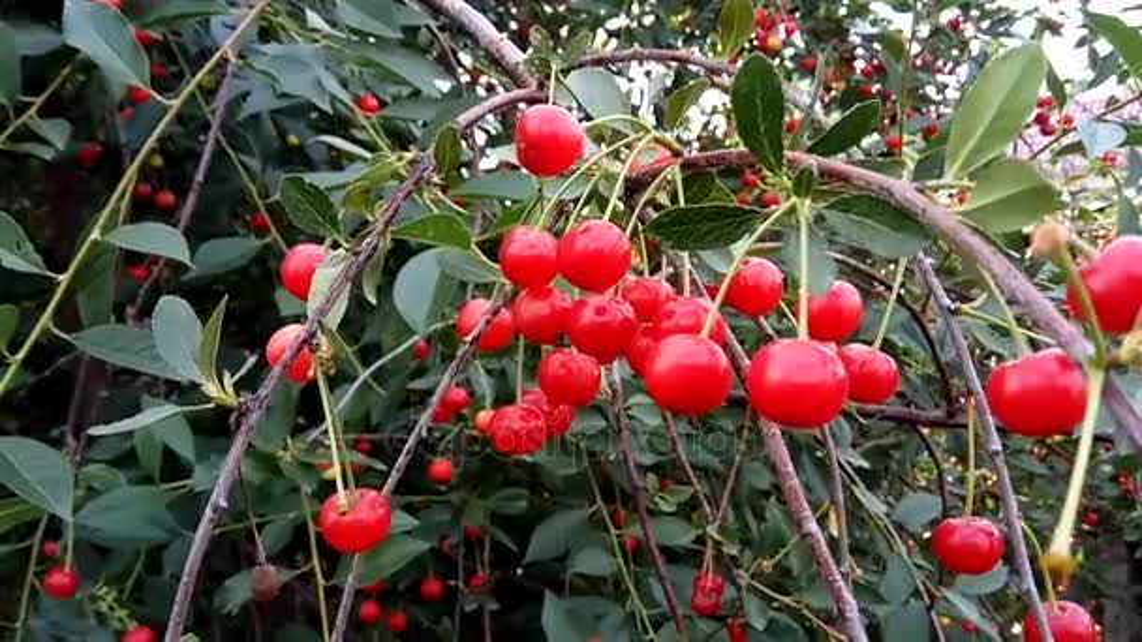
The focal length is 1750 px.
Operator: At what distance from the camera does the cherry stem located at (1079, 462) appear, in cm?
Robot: 26.1
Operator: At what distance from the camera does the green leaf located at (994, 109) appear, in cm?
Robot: 35.1
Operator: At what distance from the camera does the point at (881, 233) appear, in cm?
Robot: 35.3
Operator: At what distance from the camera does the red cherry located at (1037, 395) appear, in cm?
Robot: 32.9
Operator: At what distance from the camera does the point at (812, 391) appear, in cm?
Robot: 33.8
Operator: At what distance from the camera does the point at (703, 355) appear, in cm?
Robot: 35.9
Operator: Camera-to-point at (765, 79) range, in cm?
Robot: 36.2
